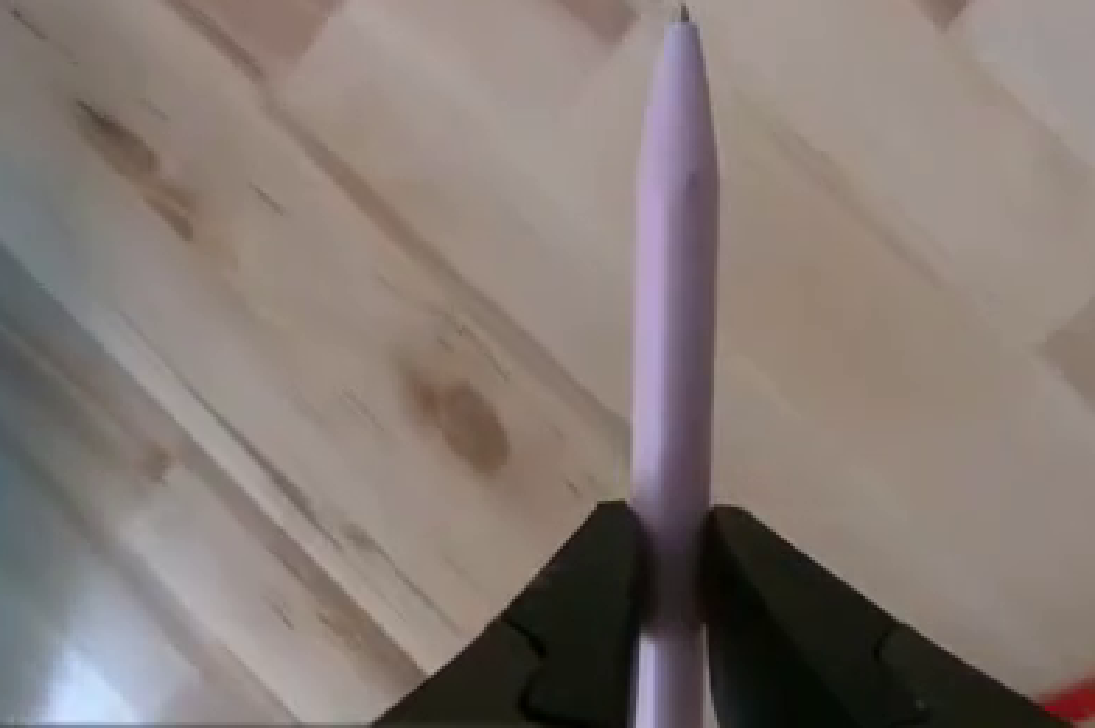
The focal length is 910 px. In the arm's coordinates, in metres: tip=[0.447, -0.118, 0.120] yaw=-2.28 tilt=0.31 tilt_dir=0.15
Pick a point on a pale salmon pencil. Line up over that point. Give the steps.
Pale salmon pencil: at (676, 329)
Going straight down, the gripper lands at: (762, 395)
Gap right in the picture ≈ 0.000 m
Gap up in the picture ≈ 0.028 m
Picture right, in the arm's axes = (cos(yaw), sin(yaw)) = (cos(-2.28), sin(-2.28)) = (-0.651, -0.759)
Picture up, in the arm's axes = (-sin(yaw), cos(yaw)) = (0.759, -0.651)
Move = gap right · picture right + gap up · picture up = 0.000 · (-0.651, -0.759) + 0.028 · (0.759, -0.651) = (0.021, -0.018) m
Goal = tip + move = (0.447, -0.118) + (0.021, -0.018) = (0.468, -0.136) m
Distance to move = √(0.021² + (-0.018)²) = 0.028 m
Lined up before moving (within 0.02 m)? 0.028 ≥ 0.02, so no
